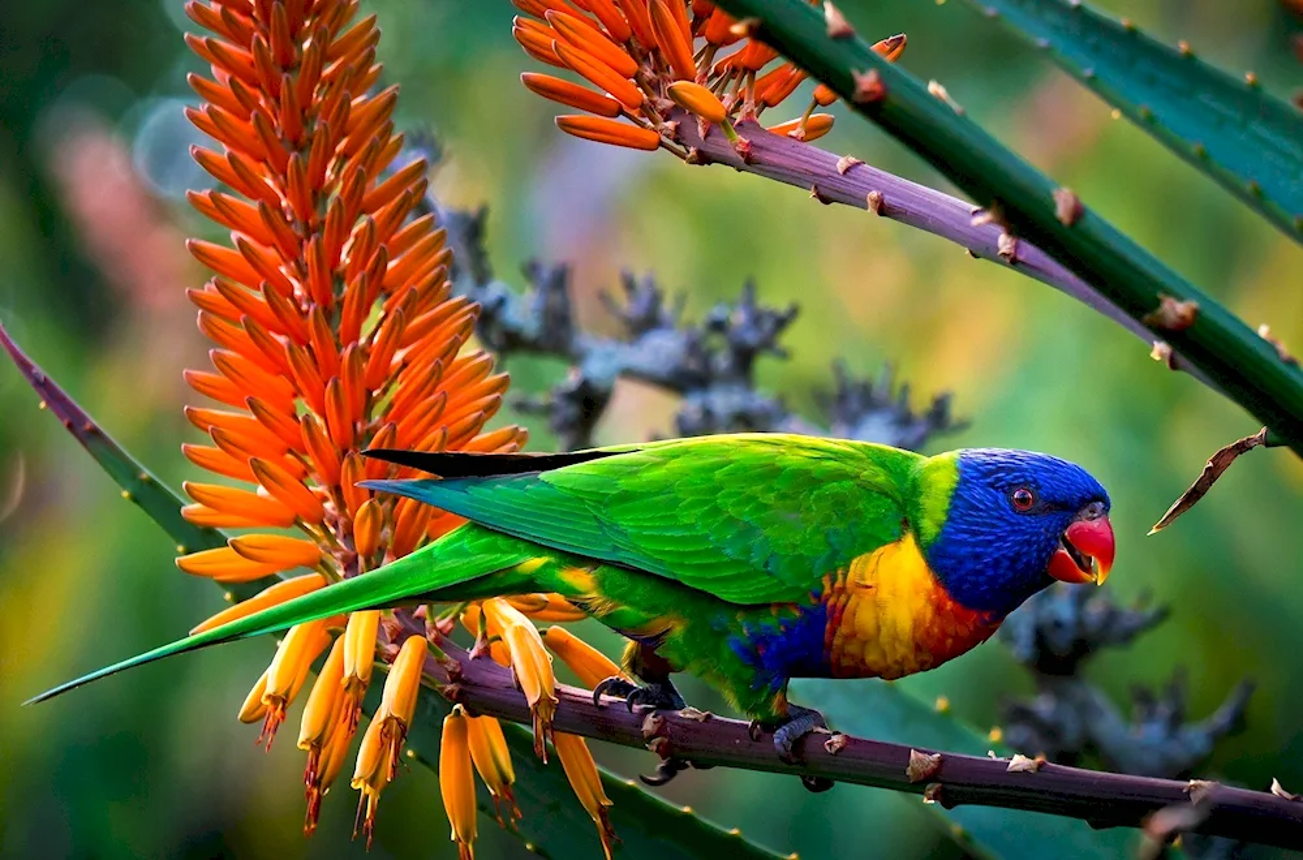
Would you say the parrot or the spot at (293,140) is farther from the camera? The parrot.
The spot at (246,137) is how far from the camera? 37.9 centimeters.
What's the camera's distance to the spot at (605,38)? 35.2 centimeters.
